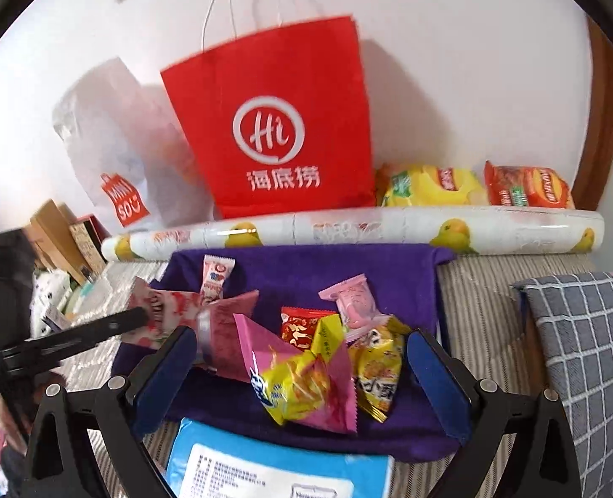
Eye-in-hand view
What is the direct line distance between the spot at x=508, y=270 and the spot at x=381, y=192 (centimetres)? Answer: Roughly 19.8 cm.
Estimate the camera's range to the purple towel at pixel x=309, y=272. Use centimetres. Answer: Its depth is about 29.2 cm.
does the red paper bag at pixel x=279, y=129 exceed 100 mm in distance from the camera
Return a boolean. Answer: true
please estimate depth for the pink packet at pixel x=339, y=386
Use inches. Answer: About 6.6 in.
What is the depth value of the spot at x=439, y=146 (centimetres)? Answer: 34.5 cm, roughly.
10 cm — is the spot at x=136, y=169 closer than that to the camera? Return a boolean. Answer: false
